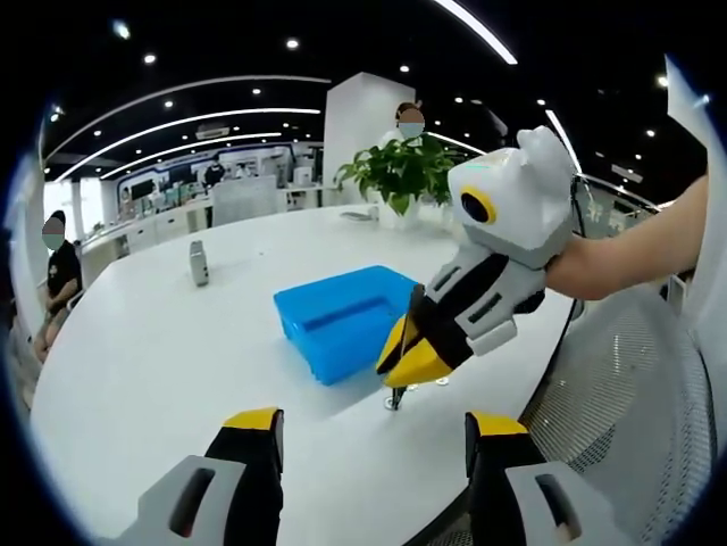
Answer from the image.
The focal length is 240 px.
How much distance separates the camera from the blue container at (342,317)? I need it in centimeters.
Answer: Approximately 31.7 cm
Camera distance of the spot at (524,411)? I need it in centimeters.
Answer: Approximately 19.3 cm
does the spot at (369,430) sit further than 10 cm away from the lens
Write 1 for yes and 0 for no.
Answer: 1
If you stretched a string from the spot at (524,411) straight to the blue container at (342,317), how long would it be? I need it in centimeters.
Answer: Approximately 25.0 cm
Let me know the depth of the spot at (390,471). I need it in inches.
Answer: Approximately 5.9 in
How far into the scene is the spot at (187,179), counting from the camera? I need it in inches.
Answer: Approximately 119.7 in
